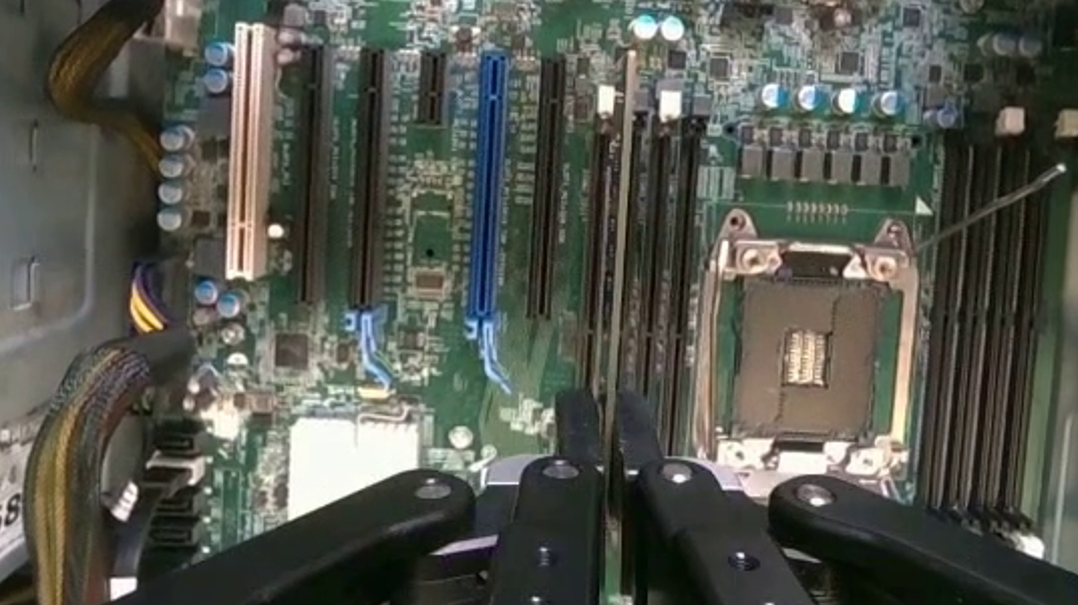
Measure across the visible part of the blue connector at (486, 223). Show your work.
Physical size ≈ 10.8 cm
Edges: (485, 53), (487, 376)
Size in the image = √((487 - 485)² + (376 - 53)²) = 323 px
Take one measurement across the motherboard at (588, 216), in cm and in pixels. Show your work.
Physical size ≈ 27.2 cm
Edges: (166, 236), (942, 201)
Size in the image = √((942 - 166)² + (236 - 201)²) = 777 px
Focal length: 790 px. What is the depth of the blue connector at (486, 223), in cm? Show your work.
Distance = focal length · physical size / size in the image = 790 · 10.8 / 323 = 26.4 cm
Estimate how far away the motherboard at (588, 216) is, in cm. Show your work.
Distance = focal length · physical size / size in the image = 790 · 27.2 / 777 = 27.7 cm
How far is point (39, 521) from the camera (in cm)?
19.8
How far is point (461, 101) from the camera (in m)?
0.274
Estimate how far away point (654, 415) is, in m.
0.278
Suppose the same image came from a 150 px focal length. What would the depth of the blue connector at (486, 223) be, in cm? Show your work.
Distance = focal length · physical size / size in the image = 150 · 10.8 / 323 = 5.0 cm
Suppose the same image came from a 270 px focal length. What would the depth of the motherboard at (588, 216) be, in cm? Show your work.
Distance = focal length · physical size / size in the image = 270 · 27.2 / 777 = 9.5 cm
